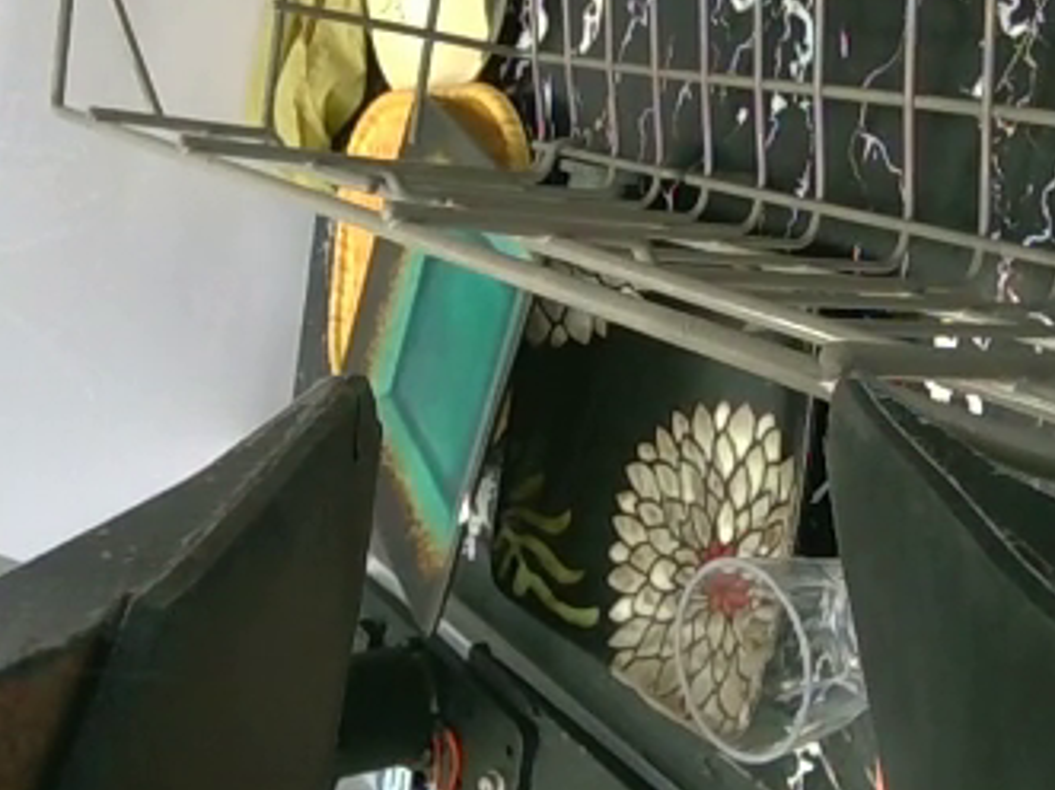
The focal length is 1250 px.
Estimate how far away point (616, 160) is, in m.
0.57
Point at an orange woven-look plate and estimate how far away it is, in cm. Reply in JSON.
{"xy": [479, 109], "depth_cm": 63.7}
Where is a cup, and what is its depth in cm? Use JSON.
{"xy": [763, 622], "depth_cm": 47.8}
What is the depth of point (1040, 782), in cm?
7.7
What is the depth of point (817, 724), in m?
0.46
